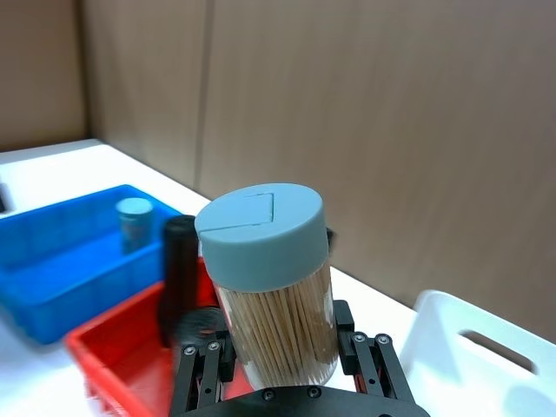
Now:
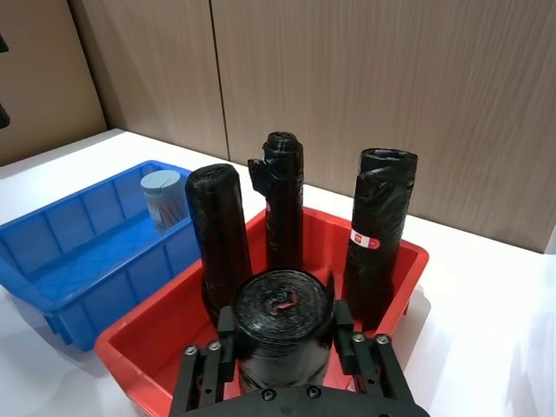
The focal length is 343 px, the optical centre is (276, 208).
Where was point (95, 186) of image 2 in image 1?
[75, 200]
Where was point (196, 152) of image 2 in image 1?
[167, 177]
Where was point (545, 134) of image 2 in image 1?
[434, 228]
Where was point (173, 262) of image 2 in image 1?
[135, 279]
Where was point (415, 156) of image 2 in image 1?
[333, 234]
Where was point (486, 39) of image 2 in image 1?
[403, 152]
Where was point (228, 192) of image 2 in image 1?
[191, 240]
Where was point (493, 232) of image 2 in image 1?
[396, 293]
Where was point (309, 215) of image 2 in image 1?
hidden
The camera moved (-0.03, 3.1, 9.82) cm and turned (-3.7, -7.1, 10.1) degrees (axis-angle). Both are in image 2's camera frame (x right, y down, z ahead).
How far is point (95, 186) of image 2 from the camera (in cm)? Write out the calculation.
Match in image 1: (75, 200)
Lens distortion: small
Without the rotation = (75, 200) rotated by (3.7, 7.1, -10.1) degrees = (128, 209)
Parallax in x = 128 - 95 = 33 px
Pixels from centre = 128 - 276 = -148 px
Depth = (focal length * move right - pixels from centre * move ahead) / parallax = (343 * (-0.03) - (-148) * 9.82) / 33 = (-10.29 - (-1453.36)) / 33 = 1443.07 / 33 = 43.7 cm
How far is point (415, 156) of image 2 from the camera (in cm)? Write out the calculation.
Match in image 1: (333, 234)
Lens distortion: small
Without the rotation = (333, 234) rotated by (3.7, 7.1, -10.1) degrees = (379, 198)
Parallax in y = 198 - 156 = 42 px
Pixels from centre = 198 - 208 = -10 px
Depth = (focal length * move down - pixels from centre * move ahead) / parallax = (343 * 3.1 - (-10) * 9.82) / 42 = (1063.3 - (-98.2)) / 42 = 1161.5 / 42 = 27.7 cm
